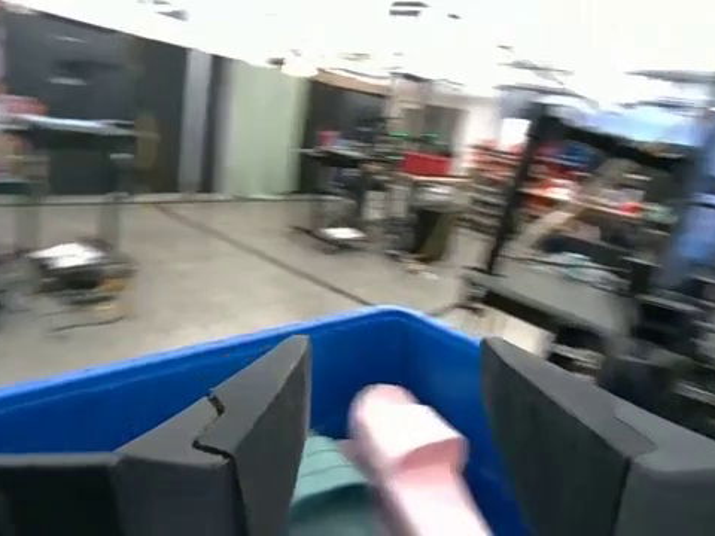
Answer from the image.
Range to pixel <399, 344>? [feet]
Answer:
2.1
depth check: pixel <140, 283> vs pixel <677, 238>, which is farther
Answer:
pixel <140, 283>
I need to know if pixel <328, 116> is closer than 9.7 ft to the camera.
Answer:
No.
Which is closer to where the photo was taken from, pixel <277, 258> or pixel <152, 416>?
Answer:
pixel <152, 416>
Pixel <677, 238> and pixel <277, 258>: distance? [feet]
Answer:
11.8
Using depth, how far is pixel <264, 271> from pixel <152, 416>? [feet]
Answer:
11.4
